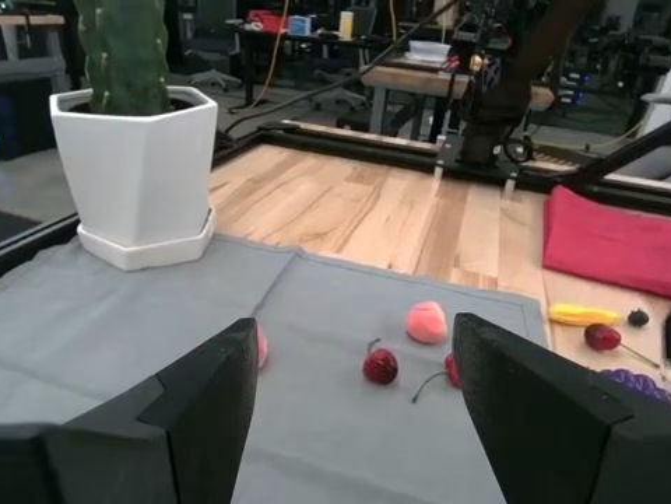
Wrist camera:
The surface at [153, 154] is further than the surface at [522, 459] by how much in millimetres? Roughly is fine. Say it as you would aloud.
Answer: Two hundred seventy-three millimetres
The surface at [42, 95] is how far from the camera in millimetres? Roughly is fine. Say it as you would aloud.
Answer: Three thousand one hundred twelve millimetres
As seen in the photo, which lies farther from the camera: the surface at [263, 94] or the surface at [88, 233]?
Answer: The surface at [263, 94]
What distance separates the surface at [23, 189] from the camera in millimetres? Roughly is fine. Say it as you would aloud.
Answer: Two thousand six hundred thirty millimetres
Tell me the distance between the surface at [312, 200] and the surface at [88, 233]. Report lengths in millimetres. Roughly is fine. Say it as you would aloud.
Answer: Two hundred seventy-five millimetres
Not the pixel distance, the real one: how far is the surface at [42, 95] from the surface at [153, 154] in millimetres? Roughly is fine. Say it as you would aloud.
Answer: Three thousand five hundred thirty-three millimetres
